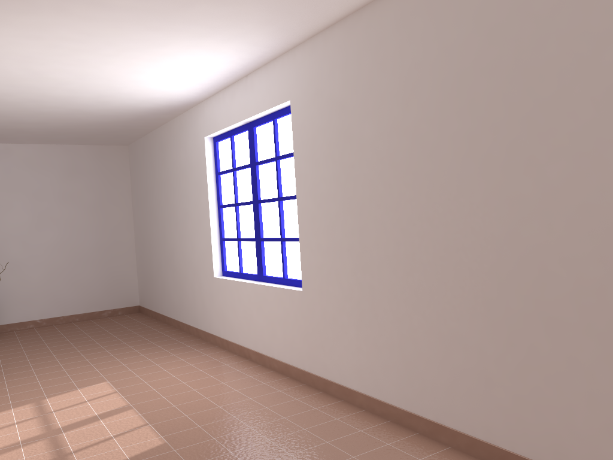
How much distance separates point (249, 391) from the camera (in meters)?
3.94

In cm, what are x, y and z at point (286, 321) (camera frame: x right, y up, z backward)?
(-16, -73, -424)

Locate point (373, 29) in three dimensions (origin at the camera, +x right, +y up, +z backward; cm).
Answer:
(39, 118, -313)

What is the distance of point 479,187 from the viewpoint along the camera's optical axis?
2.56 metres

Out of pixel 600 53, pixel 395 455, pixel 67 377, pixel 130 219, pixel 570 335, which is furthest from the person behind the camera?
pixel 130 219

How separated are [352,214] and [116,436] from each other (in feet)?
6.55

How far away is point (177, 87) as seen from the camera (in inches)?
187

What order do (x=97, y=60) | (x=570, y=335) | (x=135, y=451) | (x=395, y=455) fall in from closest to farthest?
(x=570, y=335) < (x=395, y=455) < (x=135, y=451) < (x=97, y=60)

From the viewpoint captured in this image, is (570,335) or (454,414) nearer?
(570,335)

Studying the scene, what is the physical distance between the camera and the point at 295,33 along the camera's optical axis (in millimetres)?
3574

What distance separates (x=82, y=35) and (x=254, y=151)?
1743 mm

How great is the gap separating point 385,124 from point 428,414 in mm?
1662

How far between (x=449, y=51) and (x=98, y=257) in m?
6.40

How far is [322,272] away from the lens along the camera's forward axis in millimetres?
3754

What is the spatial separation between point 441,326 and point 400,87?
133cm

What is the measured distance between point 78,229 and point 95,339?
79.6 inches

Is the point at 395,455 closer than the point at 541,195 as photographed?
No

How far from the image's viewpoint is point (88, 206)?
7.62 metres

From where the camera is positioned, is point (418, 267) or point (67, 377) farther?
point (67, 377)

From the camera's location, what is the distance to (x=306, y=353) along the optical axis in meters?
4.00

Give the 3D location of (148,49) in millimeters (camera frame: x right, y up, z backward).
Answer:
(-1103, 1257, -3698)

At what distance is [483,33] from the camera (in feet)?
8.13

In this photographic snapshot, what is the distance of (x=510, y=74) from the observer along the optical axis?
237 centimetres
